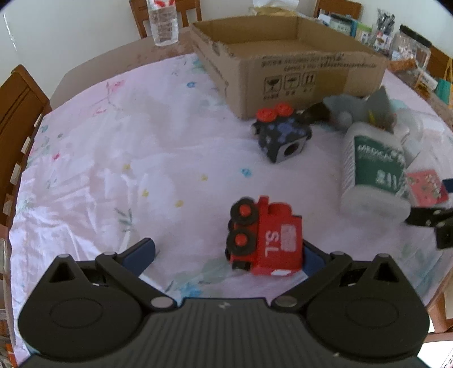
Question: width of the red toy train? (in cm)
Answer: 4.7 cm.

Question: hey which is further back, the cardboard box or the red toy train
Answer: The cardboard box.

Question: If I'm looking through this camera, how far away is the white bottle located at (373,157)? (in cm)
Answer: 13.7 cm.

